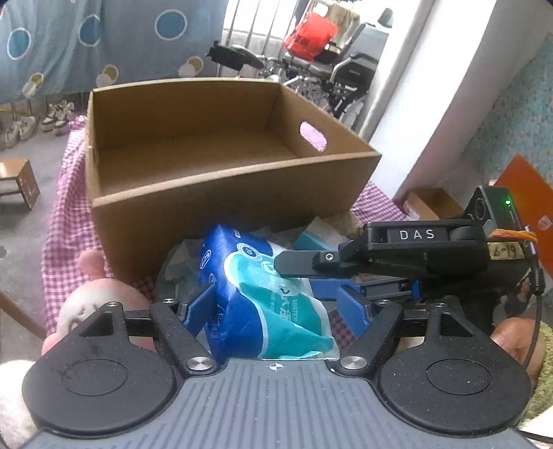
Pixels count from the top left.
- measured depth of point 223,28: 129.6 centimetres
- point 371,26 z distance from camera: 123.2 centimetres
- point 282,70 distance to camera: 138.0 centimetres
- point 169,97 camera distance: 35.4 centimetres
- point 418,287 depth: 15.8 centimetres
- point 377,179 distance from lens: 115.4 centimetres
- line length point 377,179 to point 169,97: 102.8 centimetres
